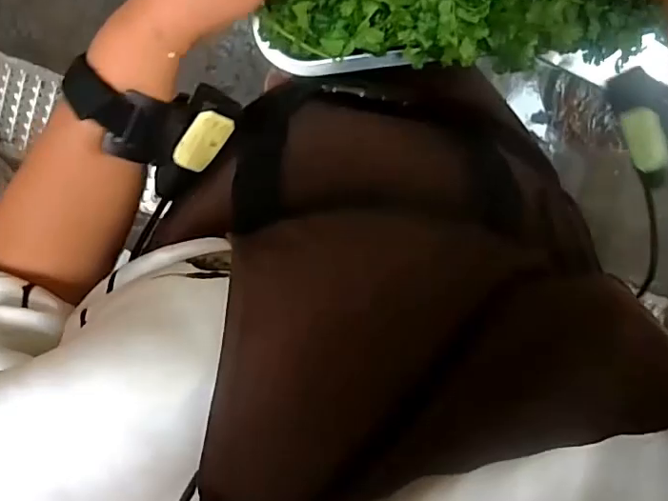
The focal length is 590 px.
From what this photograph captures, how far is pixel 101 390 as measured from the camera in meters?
0.15

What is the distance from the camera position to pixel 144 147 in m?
0.30

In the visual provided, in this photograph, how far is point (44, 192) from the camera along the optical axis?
278 mm

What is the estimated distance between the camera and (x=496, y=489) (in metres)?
0.15

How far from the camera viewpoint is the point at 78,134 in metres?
0.28

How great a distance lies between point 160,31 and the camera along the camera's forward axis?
0.26 metres

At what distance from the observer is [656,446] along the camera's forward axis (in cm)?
15.6
